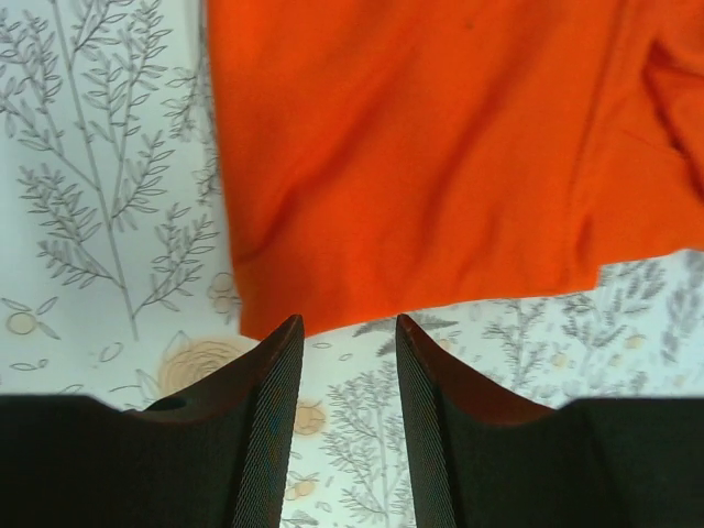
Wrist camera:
[INFO] range to the orange shirt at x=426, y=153 from gripper tips: 91 mm.
